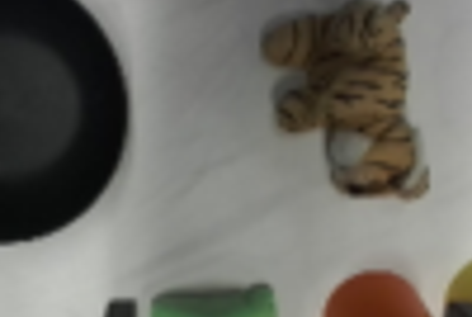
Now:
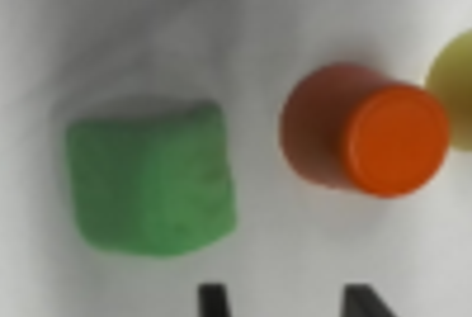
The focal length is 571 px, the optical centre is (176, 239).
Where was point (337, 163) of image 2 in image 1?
out of view
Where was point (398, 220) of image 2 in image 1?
out of view
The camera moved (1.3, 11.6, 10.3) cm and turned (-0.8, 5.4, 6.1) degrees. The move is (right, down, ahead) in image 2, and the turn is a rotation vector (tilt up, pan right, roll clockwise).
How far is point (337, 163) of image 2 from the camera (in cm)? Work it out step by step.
Match in image 1: out of view, so can't triangulate
Depth ≈ 30.4 cm
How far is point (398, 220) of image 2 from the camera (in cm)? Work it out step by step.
Match in image 1: out of view, so can't triangulate
Depth ≈ 39.5 cm
